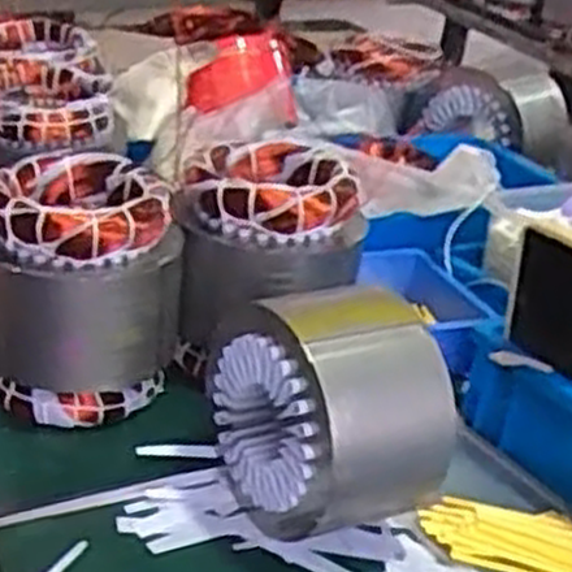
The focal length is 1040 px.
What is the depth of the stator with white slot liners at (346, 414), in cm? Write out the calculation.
Opposite edges: (333, 289), (333, 531)
Actual span ≈ 15.6 cm
Span in the image = 531 - 289 = 242 px
Distance from the camera = focal length · actual span / span in the image = 1040 · 15.6 / 242 = 67.0 cm
